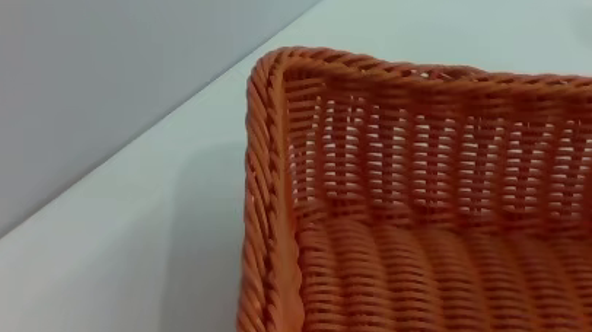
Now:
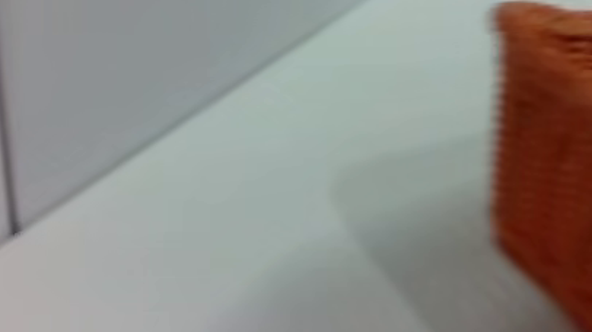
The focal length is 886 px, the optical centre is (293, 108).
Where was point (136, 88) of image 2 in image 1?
[64, 126]
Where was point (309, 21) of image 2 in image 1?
[238, 46]
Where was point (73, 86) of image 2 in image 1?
[0, 131]
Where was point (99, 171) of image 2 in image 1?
[32, 207]
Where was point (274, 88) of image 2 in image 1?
[205, 114]
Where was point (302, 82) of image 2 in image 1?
[232, 107]
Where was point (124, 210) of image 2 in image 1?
[57, 245]
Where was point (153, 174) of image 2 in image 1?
[86, 207]
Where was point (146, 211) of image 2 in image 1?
[79, 246]
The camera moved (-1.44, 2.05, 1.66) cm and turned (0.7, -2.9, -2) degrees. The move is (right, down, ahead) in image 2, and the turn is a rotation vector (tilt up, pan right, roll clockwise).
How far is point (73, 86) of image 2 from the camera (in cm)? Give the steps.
In image 1: (0, 131)
Lens distortion: small
Corrected for the turn = (0, 131) rotated by (-0.7, 2.9, 2) degrees = (48, 132)
Disparity in y = 132 − 86 = 46 px
Pixels from centre = 132 − 108 = 24 px
Depth = (focal length × move down − pixels from centre × move ahead) ÷ disparity = (886 × 2.05 − 24 × 1.66) ÷ 46 = (1816.3 − 39.84) ÷ 46 = 1776.46 ÷ 46 = 38.6 cm
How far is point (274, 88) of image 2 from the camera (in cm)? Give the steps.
In image 1: (205, 114)
Lens distortion: small
Corrected for the turn = (205, 114) rotated by (-0.7, 2.9, 2) degrees = (250, 123)
Disparity in y = 123 − 88 = 35 px
Pixels from centre = 123 − 108 = 15 px
Depth = (focal length × move down − pixels from centre × move ahead) ÷ disparity = (886 × 2.05 − 15 × 1.66) ÷ 35 = (1816.3 − 24.9) ÷ 35 = 1791.4 ÷ 35 = 51.2 cm
